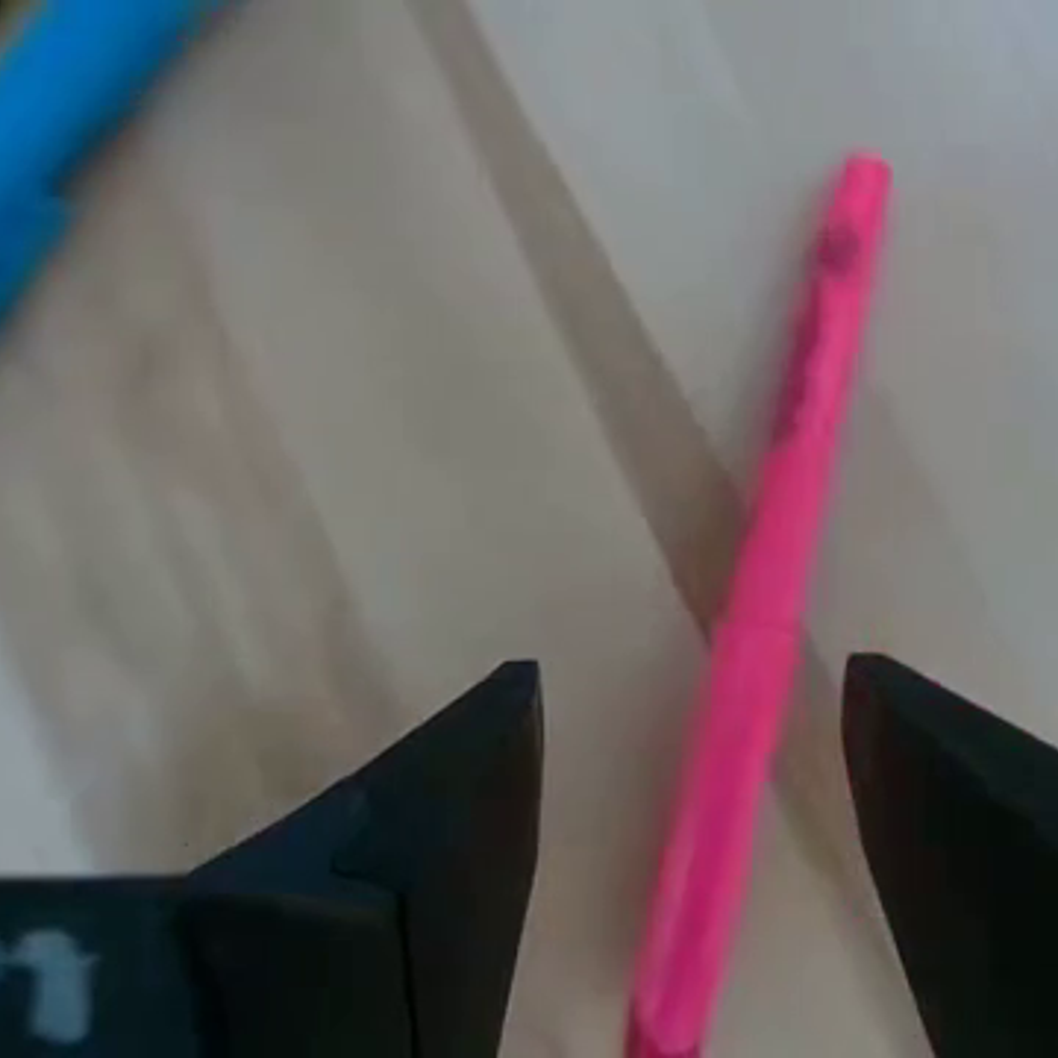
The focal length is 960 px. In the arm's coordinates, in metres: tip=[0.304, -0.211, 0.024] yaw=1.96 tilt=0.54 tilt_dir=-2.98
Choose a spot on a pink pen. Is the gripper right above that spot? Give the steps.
Pink pen: pixel (780, 556)
Spot straight below the gripper: (660, 706)
Offset right in the image ≈ 0.016 m
Offset up in the image ≈ 0.020 m
Image right, in the arm's axes = (cos(yaw), sin(yaw)) = (cos(1.96), sin(1.96)) = (-0.379, 0.925)
Image up, in the arm's axes = (-sin(yaw), cos(yaw)) = (-0.925, -0.379)
Move = offset right · image right + offset up · image up = 0.016 · (-0.379, 0.925) + 0.020 · (-0.925, -0.379) = (-0.025, 0.007) m
Target = tip + move = (0.304, -0.211) + (-0.025, 0.007) = (0.279, -0.204) m
Distance to move = √((-0.025)² + 0.007²) = 0.026 m
Lined up (within 0.02 m)? 0.026 ≥ 0.02, so no
